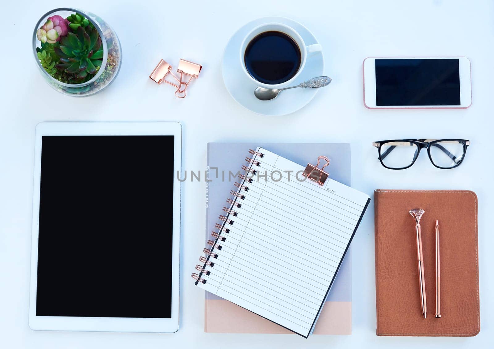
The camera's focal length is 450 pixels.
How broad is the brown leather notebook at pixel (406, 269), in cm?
Approximately 14.7 cm.

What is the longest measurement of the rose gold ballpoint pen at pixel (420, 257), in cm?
Approximately 15.5 cm.

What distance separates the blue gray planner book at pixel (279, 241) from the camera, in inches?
Approximately 25.3 in.

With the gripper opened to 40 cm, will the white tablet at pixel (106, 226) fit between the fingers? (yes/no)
Yes.

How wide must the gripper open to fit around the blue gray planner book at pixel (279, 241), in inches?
Approximately 7.9 in.

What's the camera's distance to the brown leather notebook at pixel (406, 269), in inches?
Approximately 25.5 in.

